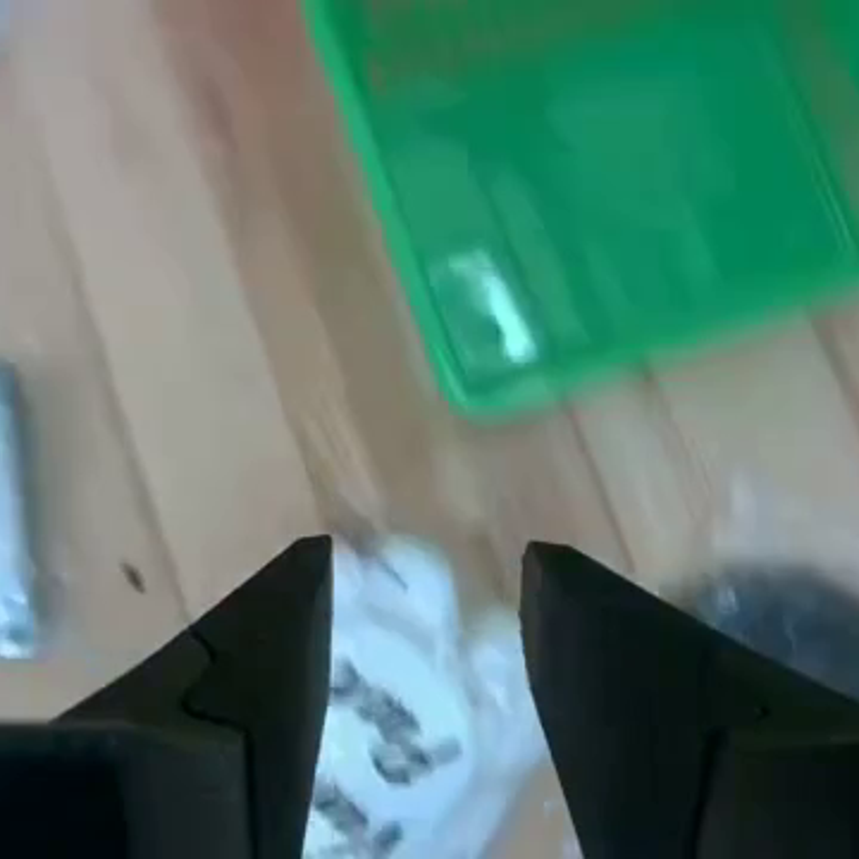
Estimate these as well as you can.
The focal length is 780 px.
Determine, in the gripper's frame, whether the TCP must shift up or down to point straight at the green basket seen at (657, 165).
The gripper should go up.
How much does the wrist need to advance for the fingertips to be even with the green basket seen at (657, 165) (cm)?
15 cm in the pointing direction.
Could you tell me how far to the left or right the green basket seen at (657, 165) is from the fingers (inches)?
That's 3 in to the right.
